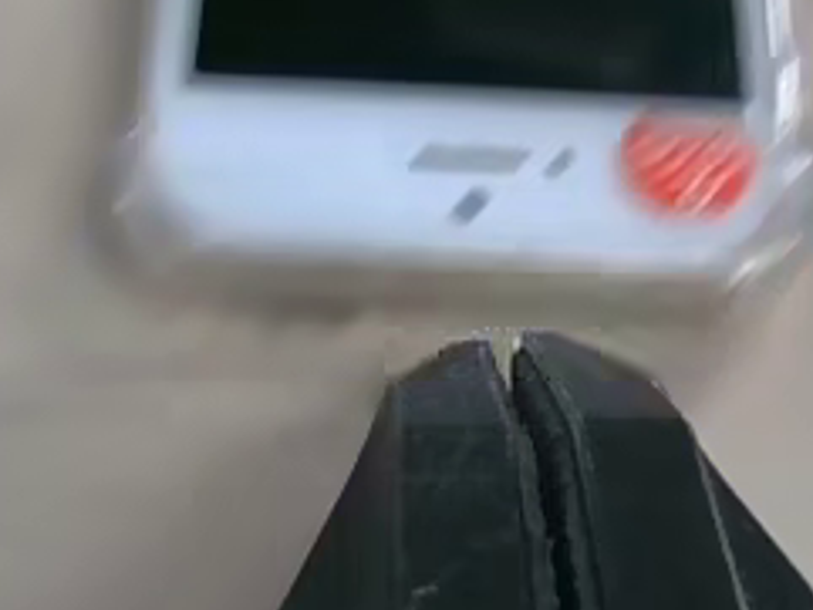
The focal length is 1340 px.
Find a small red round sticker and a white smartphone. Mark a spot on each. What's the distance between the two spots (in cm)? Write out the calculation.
Small red round sticker: pixel (689, 166), depth ≈ 12.1 cm
White smartphone: pixel (433, 92), depth ≈ 12.4 cm
Gap in the image plane ≈ 2.4 cm
Depth gap = 12.4 - 12.1 = 0.3 cm
Total distance = sqrt(gap in the image plane^2 + depth gap^2) = sqrt(2.4^2 + 0.3^2) = 2.4 cm
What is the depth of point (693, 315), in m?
0.117
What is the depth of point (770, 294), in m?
0.118
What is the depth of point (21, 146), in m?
0.123
